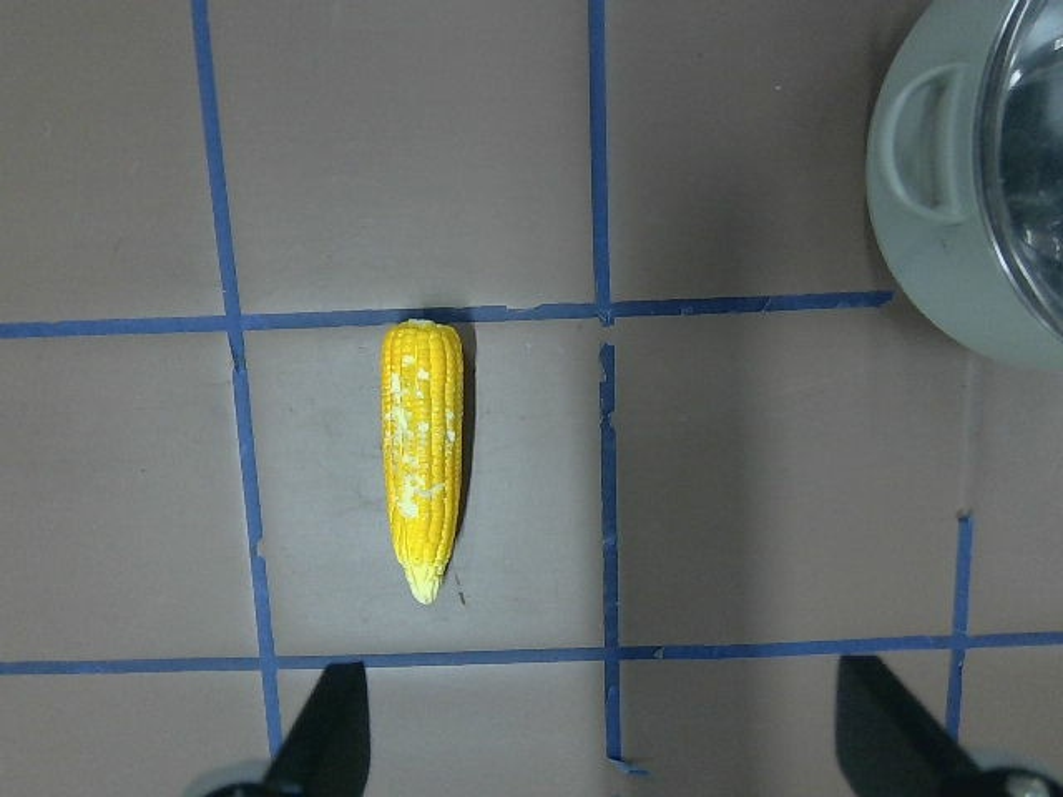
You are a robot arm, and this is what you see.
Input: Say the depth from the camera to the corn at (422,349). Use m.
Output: I'd say 0.451 m.
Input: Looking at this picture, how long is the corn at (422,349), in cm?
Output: 18.3 cm end to end.
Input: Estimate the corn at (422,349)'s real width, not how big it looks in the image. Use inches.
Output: About 1.8 in.
